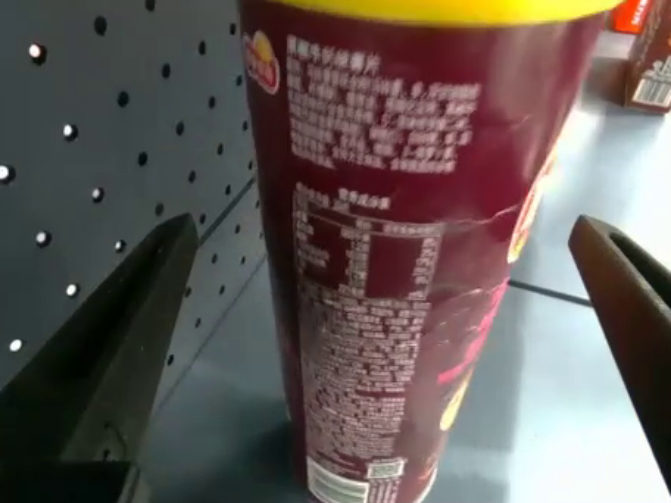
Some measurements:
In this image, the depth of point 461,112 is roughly 7 cm.
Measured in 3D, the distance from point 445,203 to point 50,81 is 12 cm.
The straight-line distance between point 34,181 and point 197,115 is 8 cm.
